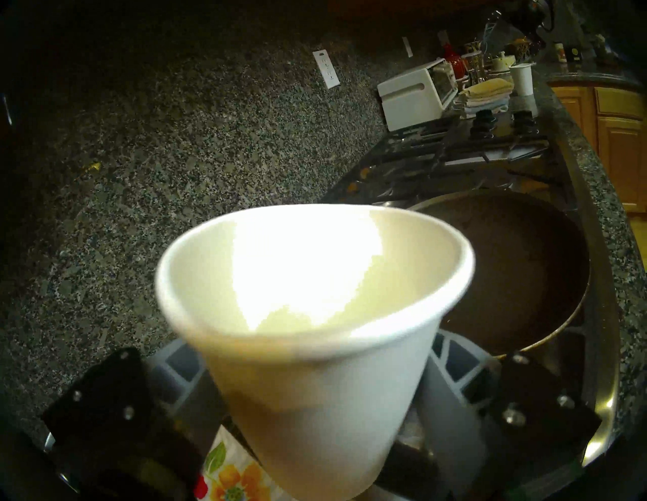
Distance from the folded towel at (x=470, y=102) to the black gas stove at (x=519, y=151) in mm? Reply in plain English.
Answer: The actual distance between the black gas stove at (x=519, y=151) and the folded towel at (x=470, y=102) is close to 355 millimetres.
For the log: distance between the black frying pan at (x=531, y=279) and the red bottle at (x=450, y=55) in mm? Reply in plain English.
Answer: The 3D distance between the black frying pan at (x=531, y=279) and the red bottle at (x=450, y=55) comes to 1938 millimetres.
